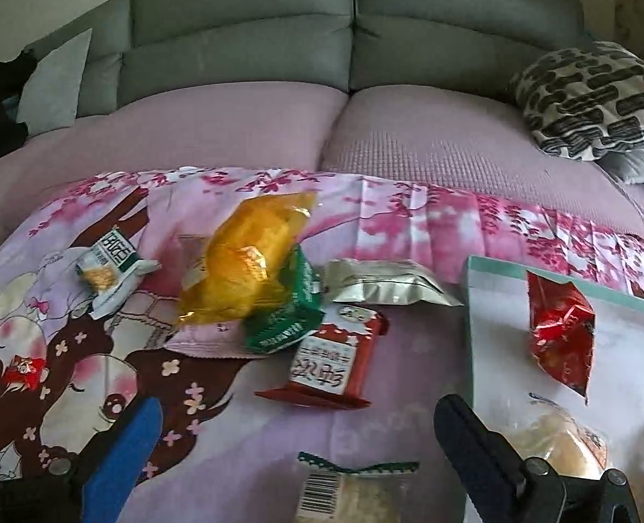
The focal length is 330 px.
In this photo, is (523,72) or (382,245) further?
(523,72)

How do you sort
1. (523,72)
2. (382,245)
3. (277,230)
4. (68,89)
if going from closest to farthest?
(277,230), (382,245), (523,72), (68,89)

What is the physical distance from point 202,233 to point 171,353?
0.121 metres

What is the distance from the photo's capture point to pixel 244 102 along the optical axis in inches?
25.43

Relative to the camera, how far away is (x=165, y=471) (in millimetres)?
141

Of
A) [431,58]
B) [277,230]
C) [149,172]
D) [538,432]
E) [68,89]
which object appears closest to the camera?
[538,432]

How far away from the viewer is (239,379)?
0.612 ft

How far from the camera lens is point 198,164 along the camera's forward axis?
42.8 centimetres

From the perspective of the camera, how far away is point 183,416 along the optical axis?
6.58 inches

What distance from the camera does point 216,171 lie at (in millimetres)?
385

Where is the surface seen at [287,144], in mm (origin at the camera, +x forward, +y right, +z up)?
(492, -51, 184)

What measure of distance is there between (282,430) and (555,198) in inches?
16.95

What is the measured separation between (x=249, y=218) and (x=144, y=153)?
0.418 metres

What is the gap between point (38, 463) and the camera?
0.126 metres

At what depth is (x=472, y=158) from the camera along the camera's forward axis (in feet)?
1.363

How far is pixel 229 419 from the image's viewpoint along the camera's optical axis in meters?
0.167

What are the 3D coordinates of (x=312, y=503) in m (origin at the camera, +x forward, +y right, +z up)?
(0.119, -0.002, -0.108)

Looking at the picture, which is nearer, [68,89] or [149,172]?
[149,172]

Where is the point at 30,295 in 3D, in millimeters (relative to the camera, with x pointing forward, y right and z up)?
(223, -275, -22)

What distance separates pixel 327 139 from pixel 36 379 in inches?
21.53

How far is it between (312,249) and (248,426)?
15.0cm

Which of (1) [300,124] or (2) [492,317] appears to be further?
(1) [300,124]

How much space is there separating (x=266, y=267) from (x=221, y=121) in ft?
1.606
